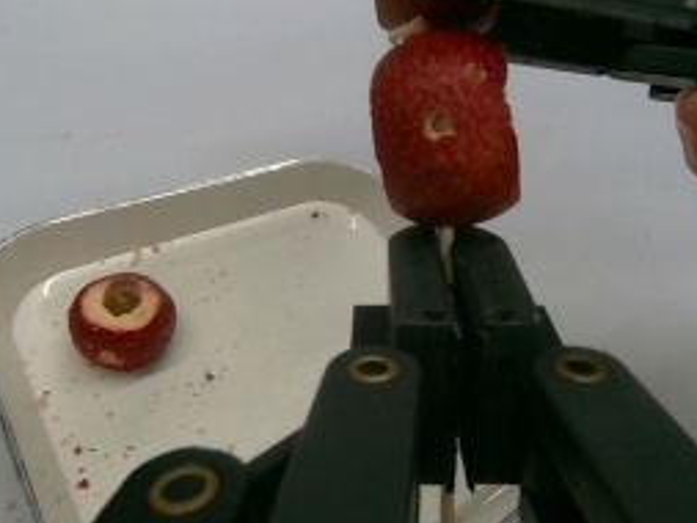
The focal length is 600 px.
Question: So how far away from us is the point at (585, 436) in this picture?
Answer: 5.6 cm

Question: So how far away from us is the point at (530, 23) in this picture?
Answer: 11.5 cm

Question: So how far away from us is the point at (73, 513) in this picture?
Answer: 15.4 cm

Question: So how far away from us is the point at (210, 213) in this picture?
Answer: 22.6 cm

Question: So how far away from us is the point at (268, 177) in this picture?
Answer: 23.5 cm

